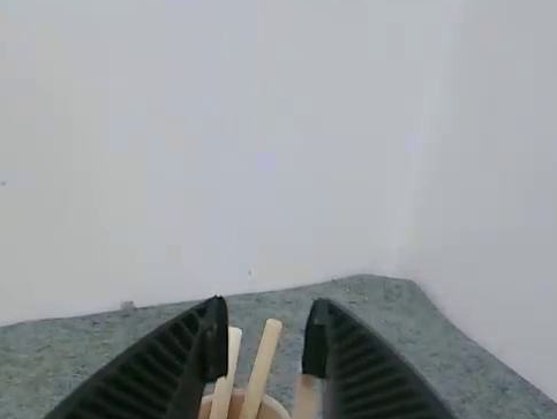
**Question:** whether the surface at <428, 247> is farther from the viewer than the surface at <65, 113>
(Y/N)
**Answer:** Y

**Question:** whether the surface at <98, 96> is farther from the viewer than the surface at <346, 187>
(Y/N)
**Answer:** N

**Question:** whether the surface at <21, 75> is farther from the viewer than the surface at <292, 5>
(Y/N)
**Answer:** N

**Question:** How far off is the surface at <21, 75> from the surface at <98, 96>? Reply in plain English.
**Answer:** Just about 0.055 m.

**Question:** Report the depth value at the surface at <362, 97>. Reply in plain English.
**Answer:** Depth: 0.510 m.

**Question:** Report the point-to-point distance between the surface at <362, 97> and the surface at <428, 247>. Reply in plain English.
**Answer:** Roughly 0.183 m.

